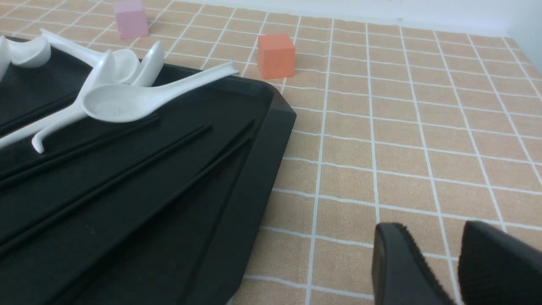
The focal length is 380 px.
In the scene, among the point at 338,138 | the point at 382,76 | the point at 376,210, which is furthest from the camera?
the point at 382,76

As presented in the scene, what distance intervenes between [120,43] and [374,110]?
34.6 cm

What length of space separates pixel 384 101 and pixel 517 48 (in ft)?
0.85

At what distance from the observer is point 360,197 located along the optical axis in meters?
0.32

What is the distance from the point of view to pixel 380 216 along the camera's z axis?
0.30m

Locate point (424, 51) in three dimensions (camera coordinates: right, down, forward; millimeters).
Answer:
(194, -145, 517)

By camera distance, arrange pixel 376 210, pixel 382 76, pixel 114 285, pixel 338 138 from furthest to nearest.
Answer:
pixel 382 76 > pixel 338 138 > pixel 376 210 > pixel 114 285

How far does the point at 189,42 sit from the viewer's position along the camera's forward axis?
0.52m

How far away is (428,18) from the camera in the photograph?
0.59 m

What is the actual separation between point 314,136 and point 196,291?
0.20 metres

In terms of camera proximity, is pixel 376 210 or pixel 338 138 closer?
pixel 376 210

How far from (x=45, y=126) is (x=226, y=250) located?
20.4 cm

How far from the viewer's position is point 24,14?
0.59 m

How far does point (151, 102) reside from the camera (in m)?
0.36

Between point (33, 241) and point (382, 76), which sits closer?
point (33, 241)

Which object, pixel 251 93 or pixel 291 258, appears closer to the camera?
pixel 291 258

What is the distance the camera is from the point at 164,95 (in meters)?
0.37

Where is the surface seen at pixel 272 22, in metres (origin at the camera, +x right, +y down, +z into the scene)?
(-0.009, -0.206, 0.578)

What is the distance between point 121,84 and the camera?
356mm

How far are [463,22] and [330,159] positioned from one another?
0.39m

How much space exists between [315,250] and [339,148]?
118 mm

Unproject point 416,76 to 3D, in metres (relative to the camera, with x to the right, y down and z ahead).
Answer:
(0.166, -0.100, 0.466)

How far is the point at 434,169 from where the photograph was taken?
1.133ft
